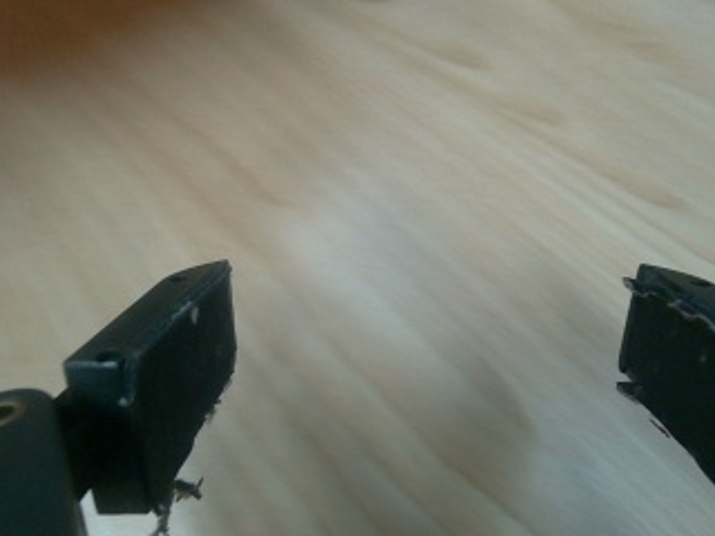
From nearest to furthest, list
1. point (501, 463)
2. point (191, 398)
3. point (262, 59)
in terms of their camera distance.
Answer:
1. point (191, 398)
2. point (501, 463)
3. point (262, 59)

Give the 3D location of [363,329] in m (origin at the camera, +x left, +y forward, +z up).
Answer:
(-0.002, 0.130, -0.016)

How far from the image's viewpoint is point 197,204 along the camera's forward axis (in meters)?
0.145

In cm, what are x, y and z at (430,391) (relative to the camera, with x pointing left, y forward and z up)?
(-1.9, 12.3, -3.2)

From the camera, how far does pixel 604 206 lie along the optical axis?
153 mm

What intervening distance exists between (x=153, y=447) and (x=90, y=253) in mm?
86

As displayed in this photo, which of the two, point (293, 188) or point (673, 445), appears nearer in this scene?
point (673, 445)

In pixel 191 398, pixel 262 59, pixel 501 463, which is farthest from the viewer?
pixel 262 59

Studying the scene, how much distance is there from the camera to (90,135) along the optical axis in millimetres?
154

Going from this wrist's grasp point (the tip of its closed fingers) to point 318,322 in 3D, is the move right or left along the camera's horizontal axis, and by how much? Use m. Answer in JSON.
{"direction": "left", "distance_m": 0.024}

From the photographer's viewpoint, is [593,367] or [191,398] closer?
[191,398]

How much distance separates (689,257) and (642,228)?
0.016m

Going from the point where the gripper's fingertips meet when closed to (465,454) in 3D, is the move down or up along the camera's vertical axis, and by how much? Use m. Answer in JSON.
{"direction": "down", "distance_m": 0.039}

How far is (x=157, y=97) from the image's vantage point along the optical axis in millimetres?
162

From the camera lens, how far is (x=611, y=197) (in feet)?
0.507

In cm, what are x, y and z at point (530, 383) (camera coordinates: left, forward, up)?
(-4.6, 12.5, -3.0)

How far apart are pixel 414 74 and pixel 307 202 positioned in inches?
2.65

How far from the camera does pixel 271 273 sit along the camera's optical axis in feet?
0.445

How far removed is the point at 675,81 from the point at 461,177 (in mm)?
104

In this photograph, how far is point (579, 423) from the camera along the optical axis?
0.397 feet

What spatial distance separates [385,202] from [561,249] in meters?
0.055

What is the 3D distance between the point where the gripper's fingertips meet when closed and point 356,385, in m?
0.029

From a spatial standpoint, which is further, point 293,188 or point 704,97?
point 704,97

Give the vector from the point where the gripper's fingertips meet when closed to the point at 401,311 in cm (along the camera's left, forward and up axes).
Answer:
(0.2, 2.1, -0.6)

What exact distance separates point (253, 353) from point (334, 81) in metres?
0.100

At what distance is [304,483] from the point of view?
0.112 m

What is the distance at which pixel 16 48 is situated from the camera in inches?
6.62
